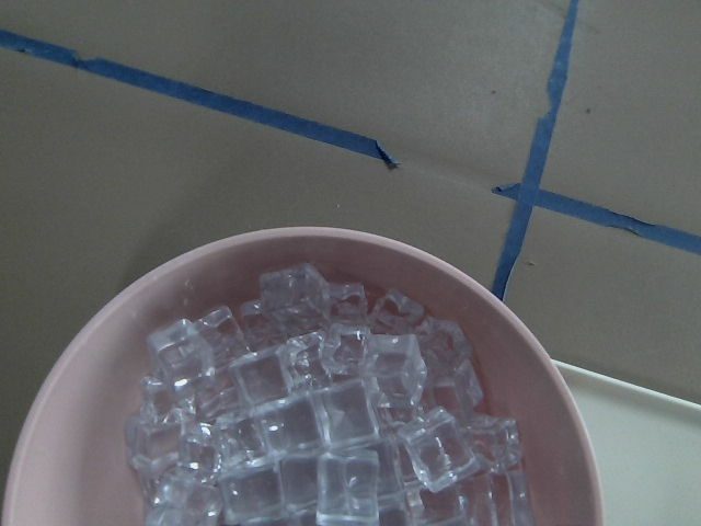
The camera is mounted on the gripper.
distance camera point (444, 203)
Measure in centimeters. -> About 28.7 cm
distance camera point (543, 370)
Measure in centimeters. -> About 17.9 cm
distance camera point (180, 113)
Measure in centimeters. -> About 29.1 cm
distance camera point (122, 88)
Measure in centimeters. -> About 29.2 cm
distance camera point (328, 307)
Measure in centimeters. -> About 22.4 cm
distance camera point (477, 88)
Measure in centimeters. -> About 29.5 cm
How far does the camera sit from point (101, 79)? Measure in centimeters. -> About 29.3 cm
